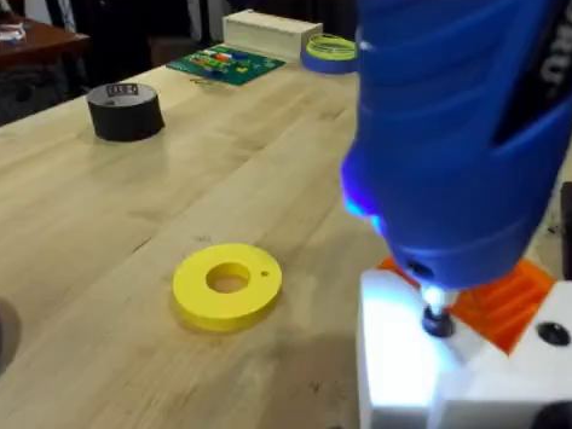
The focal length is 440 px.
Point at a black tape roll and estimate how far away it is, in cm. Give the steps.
Position in the image: (125, 110)
Opposite edges: (92, 119), (159, 103)
Apparent size = sqrt((159 - 92)**2 + (119 - 103)**2) = 69 px
True size ~ 8.3 cm
Distance = focal length * true size / apparent size = 440 * 8.3 / 69 = 52.9 cm
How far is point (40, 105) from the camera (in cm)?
256.7
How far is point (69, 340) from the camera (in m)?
0.323
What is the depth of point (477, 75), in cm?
9.0
